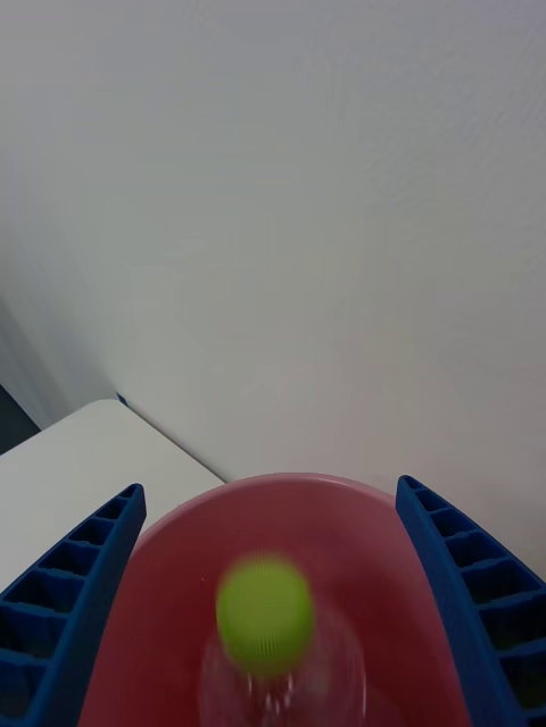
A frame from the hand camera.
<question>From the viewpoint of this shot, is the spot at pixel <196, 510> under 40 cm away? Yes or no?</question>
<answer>yes</answer>
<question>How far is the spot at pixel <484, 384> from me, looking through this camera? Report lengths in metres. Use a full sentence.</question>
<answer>The spot at pixel <484, 384> appears at a camera distance of 0.227 m.</answer>
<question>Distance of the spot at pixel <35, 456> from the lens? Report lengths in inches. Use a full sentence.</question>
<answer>The distance from the camera to the spot at pixel <35, 456> is 23.5 in.</answer>
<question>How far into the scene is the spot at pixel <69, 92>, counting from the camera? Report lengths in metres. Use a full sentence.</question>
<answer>From where the picture was taken, the spot at pixel <69, 92> is about 0.360 m away.</answer>
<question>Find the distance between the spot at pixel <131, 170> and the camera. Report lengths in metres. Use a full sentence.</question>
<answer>The depth of the spot at pixel <131, 170> is 0.353 m.</answer>
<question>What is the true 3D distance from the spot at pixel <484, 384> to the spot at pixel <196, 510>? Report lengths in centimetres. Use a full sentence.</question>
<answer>distance from the spot at pixel <484, 384> to the spot at pixel <196, 510> is roughly 15.8 cm</answer>
